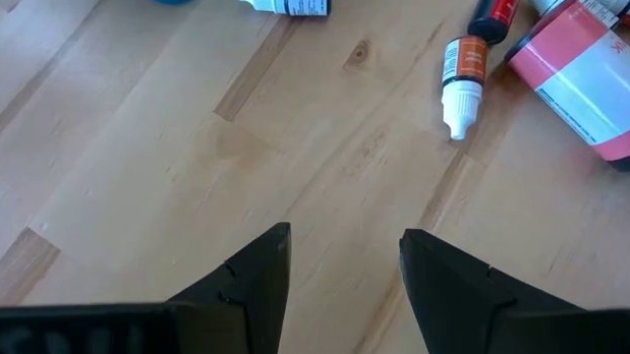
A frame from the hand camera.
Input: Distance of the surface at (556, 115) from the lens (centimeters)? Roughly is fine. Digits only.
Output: 16
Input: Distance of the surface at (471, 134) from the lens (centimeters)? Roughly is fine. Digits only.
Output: 16
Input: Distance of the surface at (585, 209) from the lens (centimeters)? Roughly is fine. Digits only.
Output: 15
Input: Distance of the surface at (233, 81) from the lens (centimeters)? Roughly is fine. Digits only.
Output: 17
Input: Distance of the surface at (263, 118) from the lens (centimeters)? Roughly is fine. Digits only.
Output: 17
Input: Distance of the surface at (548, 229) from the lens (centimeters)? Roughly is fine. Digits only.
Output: 15
